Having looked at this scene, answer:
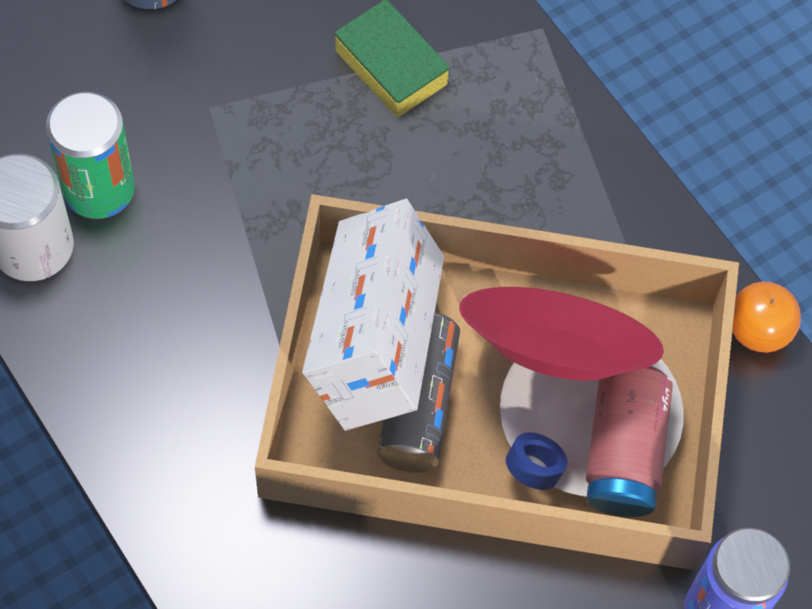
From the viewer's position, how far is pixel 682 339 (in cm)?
174.6

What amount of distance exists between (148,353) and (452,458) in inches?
11.30

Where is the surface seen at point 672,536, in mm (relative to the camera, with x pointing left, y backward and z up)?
(-218, -1592, -190)

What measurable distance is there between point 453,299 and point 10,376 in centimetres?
40.2

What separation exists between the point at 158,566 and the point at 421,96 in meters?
0.511

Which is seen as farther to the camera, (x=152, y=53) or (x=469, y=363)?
(x=152, y=53)

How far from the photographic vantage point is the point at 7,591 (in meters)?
2.582

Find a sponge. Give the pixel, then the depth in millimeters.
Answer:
[392, 57], 1828 millimeters

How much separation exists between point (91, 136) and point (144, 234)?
131mm

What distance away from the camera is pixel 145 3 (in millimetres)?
1866

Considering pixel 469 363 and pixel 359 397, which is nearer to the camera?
pixel 359 397

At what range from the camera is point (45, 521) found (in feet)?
8.614

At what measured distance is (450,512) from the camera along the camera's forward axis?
1.628 metres

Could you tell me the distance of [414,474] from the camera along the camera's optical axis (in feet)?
5.524

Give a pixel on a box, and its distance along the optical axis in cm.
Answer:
(375,316), 158.7 cm

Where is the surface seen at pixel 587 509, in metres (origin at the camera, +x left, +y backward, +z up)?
(-0.156, -1.675, -0.177)

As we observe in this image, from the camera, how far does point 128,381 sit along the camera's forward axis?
1715 mm

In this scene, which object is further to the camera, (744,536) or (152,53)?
(152,53)

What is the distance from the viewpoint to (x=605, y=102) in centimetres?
185.3
